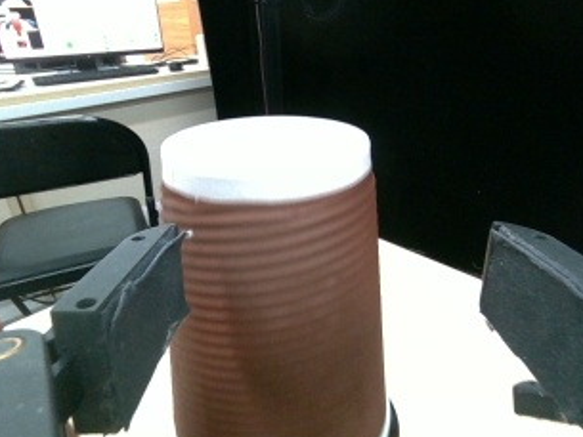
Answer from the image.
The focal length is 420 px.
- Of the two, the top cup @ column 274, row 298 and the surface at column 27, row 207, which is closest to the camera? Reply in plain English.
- Between the top cup @ column 274, row 298 and the surface at column 27, row 207, the lens is nearest to the top cup @ column 274, row 298.
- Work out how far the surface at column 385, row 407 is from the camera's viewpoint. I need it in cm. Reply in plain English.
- The surface at column 385, row 407 lies at roughly 16.2 cm from the camera.
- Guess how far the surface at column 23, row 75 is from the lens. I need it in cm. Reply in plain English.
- The surface at column 23, row 75 is at a depth of 158.1 cm.
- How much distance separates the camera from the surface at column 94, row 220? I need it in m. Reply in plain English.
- Along the camera's viewing axis, the surface at column 94, row 220 is 1.192 m out.
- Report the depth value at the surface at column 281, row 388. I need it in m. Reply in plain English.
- The distance between the lens and the surface at column 281, row 388 is 0.124 m.
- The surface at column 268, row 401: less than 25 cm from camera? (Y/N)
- Y
